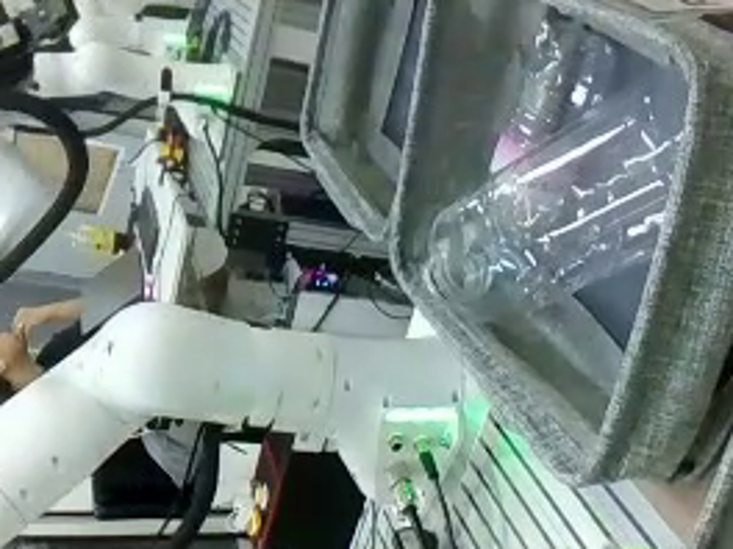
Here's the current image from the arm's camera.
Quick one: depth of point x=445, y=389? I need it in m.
1.057 m
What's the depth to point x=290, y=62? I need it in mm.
2625 mm
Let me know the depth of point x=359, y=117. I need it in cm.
100.4 cm
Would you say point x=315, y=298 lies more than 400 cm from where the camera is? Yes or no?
no
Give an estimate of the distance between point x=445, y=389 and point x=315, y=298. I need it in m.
1.618 m
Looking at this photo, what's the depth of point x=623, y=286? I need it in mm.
586 mm
